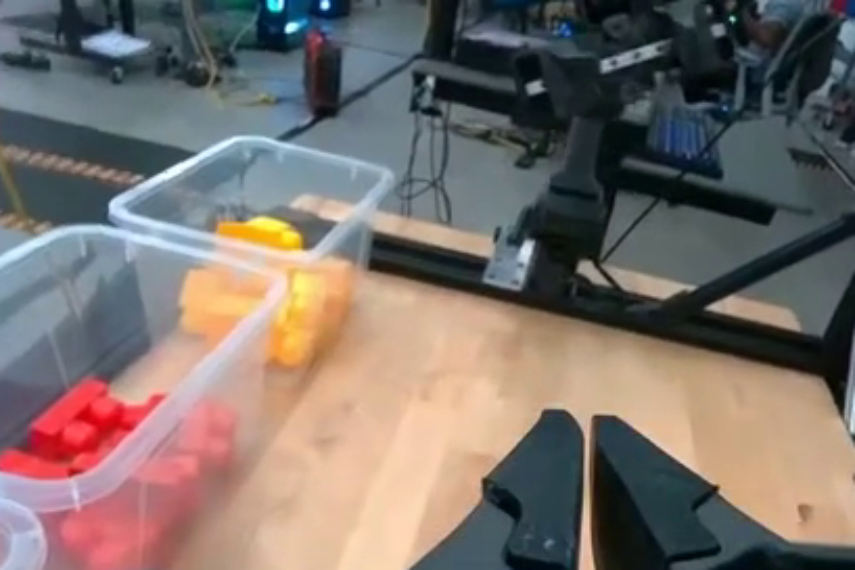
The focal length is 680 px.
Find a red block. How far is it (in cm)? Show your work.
Position in the image: (61, 414)
Edge pixels: (34, 450), (93, 379)
Size in pixels = √((93 − 34)² + (450 − 379)²) = 92 px
True size ≈ 6.8 cm
Distance from the camera = focal length × true size / size in pixels = 680 × 6.8 / 92 = 50.3 cm
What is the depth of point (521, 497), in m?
0.073
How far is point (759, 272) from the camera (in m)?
0.788
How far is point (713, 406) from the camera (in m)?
0.728
